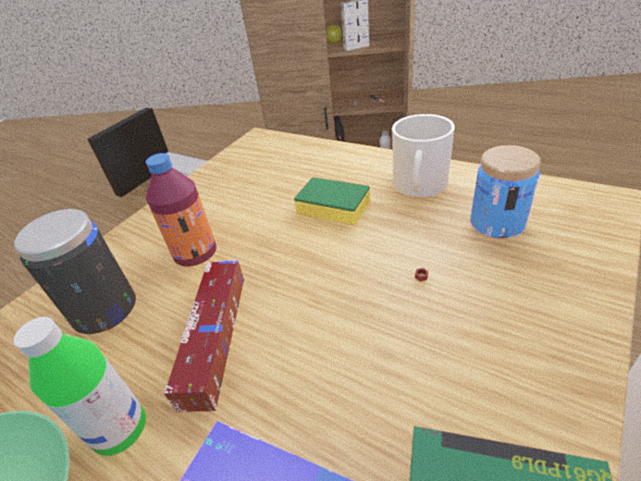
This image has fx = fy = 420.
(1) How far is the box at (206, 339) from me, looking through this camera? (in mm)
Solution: Approximately 454 mm.
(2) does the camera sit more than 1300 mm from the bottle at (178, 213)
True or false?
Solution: false
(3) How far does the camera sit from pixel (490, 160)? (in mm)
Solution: Roughly 541 mm from the viewpoint.
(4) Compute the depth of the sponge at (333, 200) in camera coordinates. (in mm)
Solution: The sponge at (333, 200) sits about 646 mm away.
